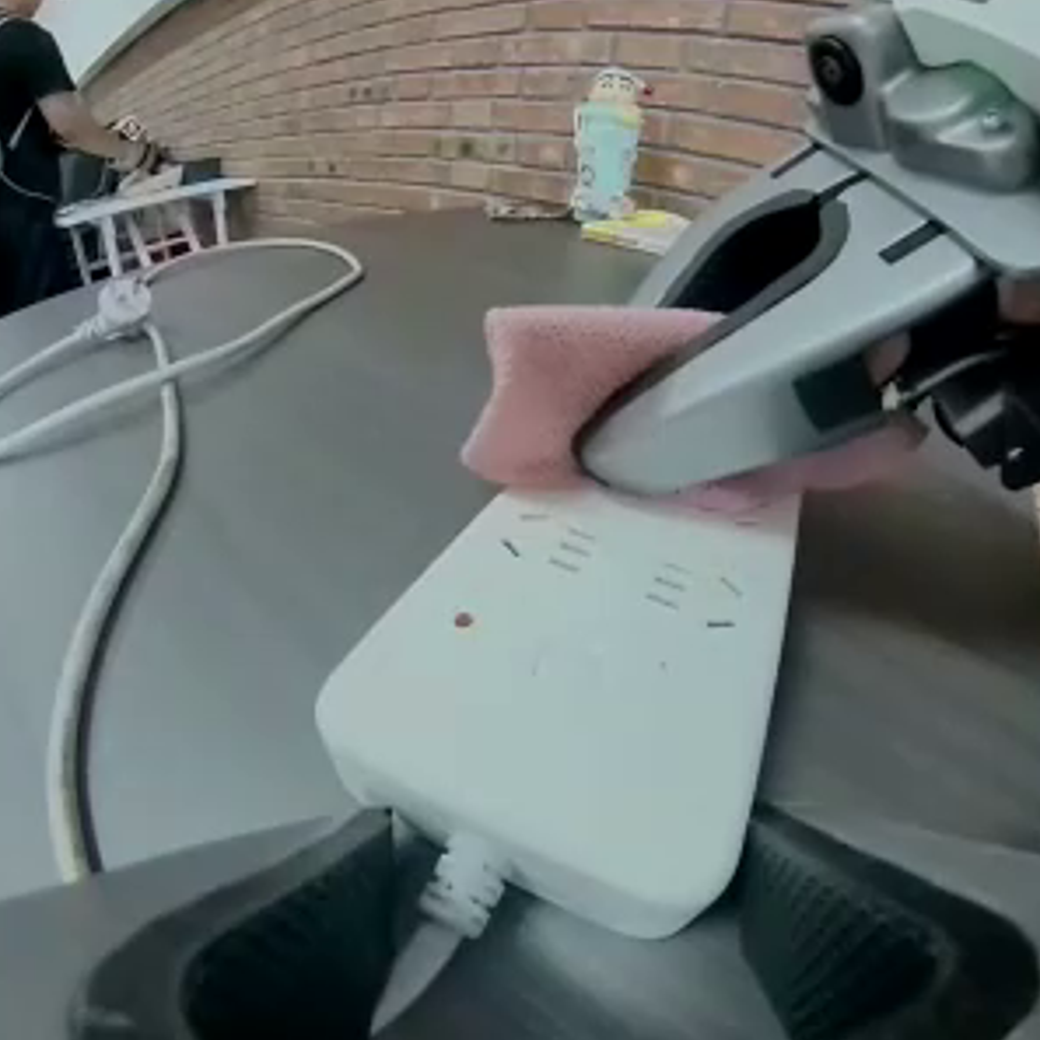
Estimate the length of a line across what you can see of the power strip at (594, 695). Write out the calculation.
Real size ~ 8.5 cm
Opposite edges: (352, 653), (766, 726)
Size in the image = sqrt((766 - 352)**2 + (726 - 653)**2) = 420 px
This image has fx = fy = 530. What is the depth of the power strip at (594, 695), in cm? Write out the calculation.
Depth = focal length * real size / size in the image = 530 * 8.5 / 420 = 10.7 cm
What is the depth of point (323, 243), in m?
0.52
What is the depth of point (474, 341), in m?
0.31
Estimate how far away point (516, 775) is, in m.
0.09
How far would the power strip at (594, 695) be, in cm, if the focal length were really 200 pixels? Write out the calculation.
Depth = focal length * real size / size in the image = 200 * 8.5 / 420 = 4.0 cm
